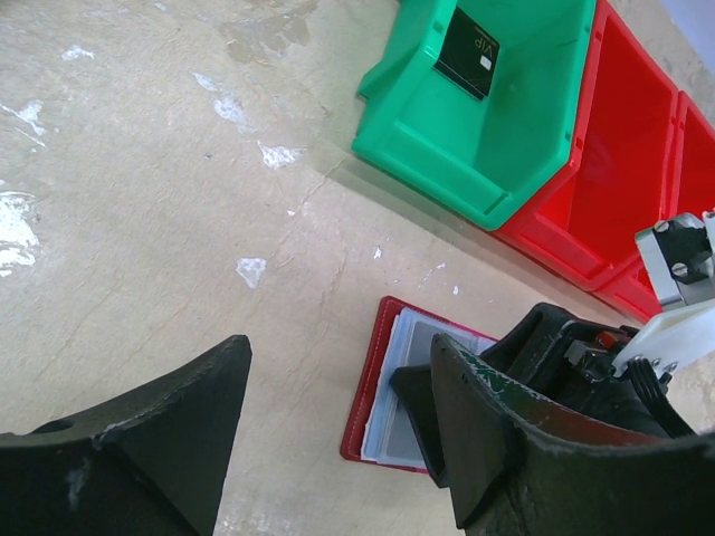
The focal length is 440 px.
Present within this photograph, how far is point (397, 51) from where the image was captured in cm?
25.2

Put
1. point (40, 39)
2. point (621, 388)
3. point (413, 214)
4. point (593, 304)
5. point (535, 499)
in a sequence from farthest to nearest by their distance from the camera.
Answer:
point (593, 304)
point (413, 214)
point (40, 39)
point (621, 388)
point (535, 499)

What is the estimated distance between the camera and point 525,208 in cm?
29.2

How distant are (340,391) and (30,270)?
17.0 centimetres

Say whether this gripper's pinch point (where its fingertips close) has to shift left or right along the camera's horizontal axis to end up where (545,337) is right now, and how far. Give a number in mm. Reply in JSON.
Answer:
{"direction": "right", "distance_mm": 83}

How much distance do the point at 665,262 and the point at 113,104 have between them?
0.866ft

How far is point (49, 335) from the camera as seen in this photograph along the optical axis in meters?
0.19

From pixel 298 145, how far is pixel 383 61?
2.88 inches

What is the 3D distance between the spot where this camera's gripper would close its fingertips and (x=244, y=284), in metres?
0.11

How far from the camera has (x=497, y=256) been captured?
1.129 feet

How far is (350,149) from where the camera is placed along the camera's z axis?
0.925 feet

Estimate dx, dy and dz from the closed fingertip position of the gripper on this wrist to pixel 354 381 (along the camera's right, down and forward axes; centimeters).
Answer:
(0.3, 4.3, 12.2)

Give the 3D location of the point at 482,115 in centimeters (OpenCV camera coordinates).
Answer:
(9.5, -12.5, 34.6)

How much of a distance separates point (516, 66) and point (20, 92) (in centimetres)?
32.3

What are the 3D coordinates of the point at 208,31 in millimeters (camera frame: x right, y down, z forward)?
(-87, -134, 241)

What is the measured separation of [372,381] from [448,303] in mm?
84

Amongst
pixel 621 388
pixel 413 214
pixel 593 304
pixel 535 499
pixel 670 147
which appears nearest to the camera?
pixel 535 499

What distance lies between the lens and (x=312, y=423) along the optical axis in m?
0.25

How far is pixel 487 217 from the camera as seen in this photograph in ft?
0.96

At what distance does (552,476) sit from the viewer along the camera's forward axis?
0.06 metres

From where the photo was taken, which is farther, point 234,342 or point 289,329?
point 289,329

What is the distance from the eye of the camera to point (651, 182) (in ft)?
1.12

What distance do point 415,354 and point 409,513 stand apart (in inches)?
4.14

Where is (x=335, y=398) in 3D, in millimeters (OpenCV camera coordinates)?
(-17, 76, 263)

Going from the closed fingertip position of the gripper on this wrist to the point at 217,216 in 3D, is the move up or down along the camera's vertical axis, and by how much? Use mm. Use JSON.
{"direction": "up", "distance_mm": 55}

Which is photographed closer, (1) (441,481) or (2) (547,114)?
(1) (441,481)

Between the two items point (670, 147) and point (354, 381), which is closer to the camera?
point (354, 381)
